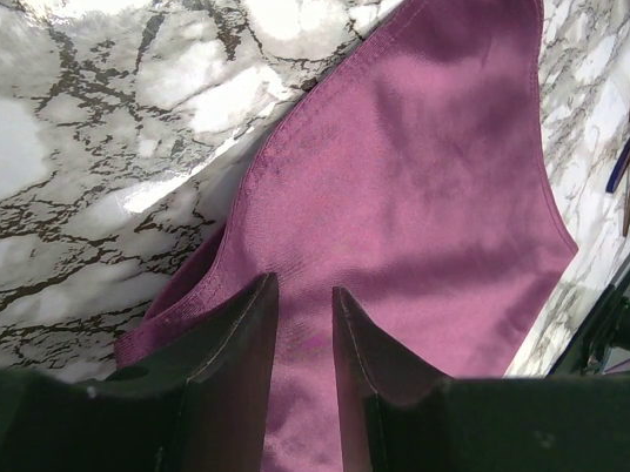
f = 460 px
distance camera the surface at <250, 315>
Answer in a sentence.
Along the camera's viewing axis, the surface at <250, 315> is 4.7 inches out.

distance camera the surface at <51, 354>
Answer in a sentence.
Along the camera's viewing axis, the surface at <51, 354> is 4.4 inches out.

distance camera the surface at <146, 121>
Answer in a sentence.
Along the camera's viewing axis, the surface at <146, 121> is 4.4 inches out.

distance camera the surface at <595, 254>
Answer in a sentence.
Along the camera's viewing axis, the surface at <595, 254> is 18.3 inches out.

